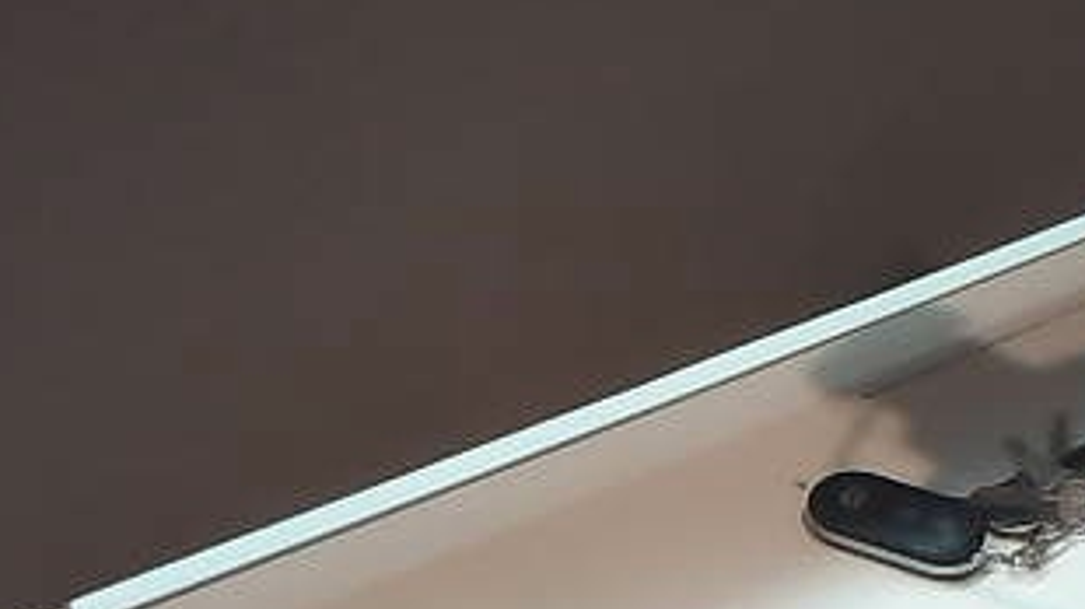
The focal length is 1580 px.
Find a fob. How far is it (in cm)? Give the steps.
Pixel: (901, 523)
Endpoints: (811, 500), (983, 548)
Span in pixels = √((983 - 811)² + (548 - 500)²) = 179 px
Physical span ≈ 6.8 cm
Depth = focal length · physical span / span in pixels = 1580 · 6.8 / 179 = 60.0 cm
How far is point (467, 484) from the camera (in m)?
0.611
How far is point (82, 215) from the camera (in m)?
0.454
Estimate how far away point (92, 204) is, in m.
0.454
